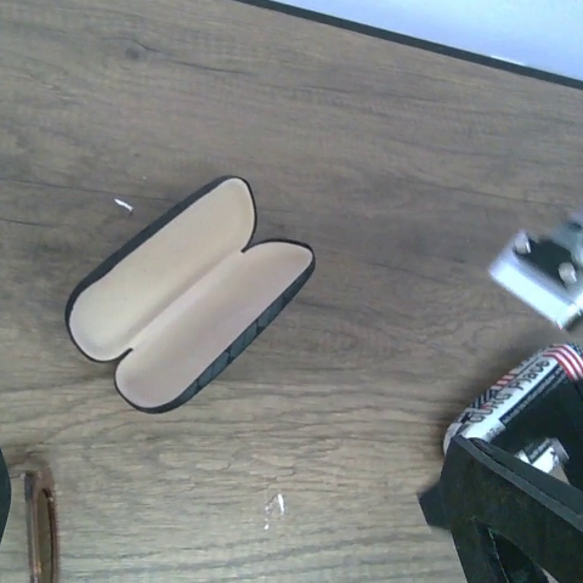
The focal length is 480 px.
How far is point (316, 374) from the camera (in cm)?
34.7
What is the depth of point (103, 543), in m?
0.28
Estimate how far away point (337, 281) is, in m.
0.38
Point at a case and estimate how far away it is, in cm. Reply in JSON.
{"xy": [175, 304], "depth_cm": 33.1}
